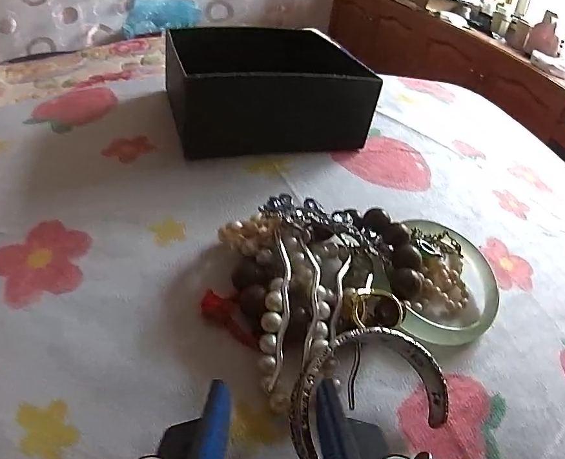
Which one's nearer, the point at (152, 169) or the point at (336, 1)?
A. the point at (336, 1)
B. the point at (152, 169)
B
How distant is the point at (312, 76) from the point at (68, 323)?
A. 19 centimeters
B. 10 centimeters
A
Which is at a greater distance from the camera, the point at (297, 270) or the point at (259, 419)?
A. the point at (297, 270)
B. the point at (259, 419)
A
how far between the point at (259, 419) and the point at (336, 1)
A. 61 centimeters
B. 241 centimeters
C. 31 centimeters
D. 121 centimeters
B
